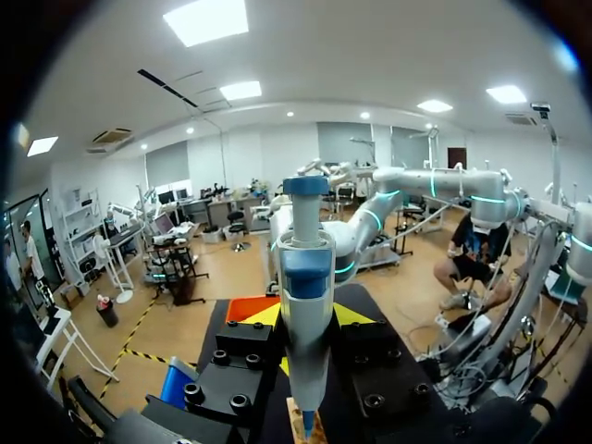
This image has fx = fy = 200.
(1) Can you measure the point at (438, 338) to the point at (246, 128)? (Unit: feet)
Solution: It comes to 18.3 feet.
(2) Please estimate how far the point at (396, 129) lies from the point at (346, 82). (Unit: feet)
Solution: Somewhere around 12.2 feet.
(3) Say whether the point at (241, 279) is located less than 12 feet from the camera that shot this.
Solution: yep
